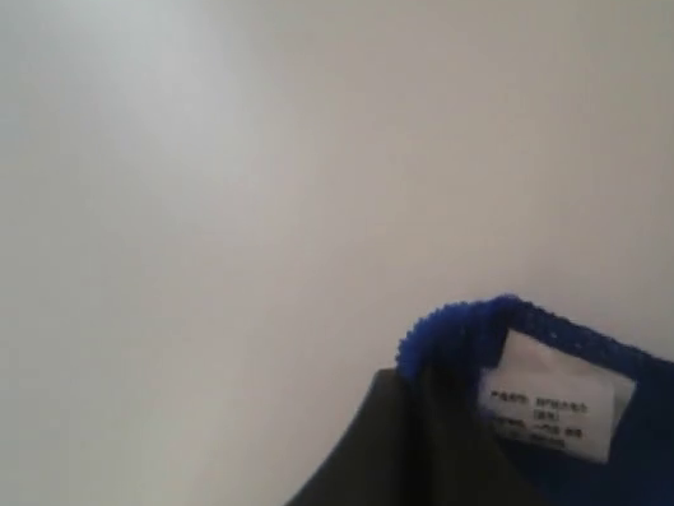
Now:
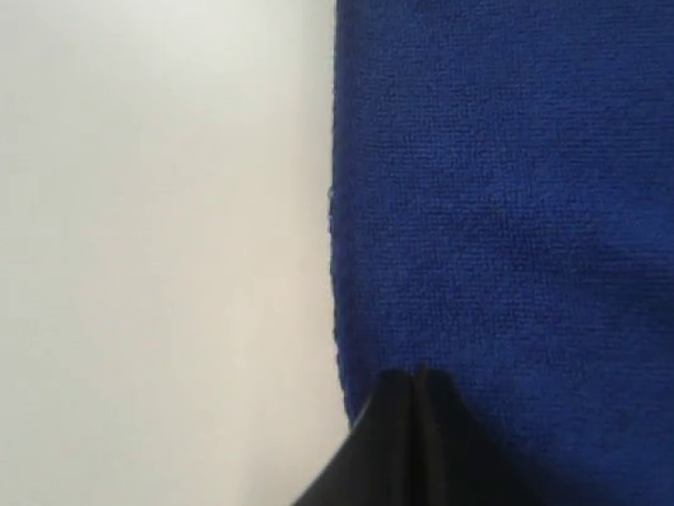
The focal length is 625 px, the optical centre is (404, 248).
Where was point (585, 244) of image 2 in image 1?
out of view
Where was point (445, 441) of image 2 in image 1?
on the gripper
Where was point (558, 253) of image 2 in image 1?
out of view
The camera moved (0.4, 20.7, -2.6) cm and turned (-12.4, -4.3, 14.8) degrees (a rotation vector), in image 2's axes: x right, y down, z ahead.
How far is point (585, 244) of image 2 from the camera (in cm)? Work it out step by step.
Match in image 1: out of view, so can't triangulate
Estimated depth ≈ 13.2 cm
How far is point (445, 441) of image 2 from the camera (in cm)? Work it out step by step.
Match in image 1: it moves with the camera, so can't triangulate
Estimated depth ≈ 8.8 cm
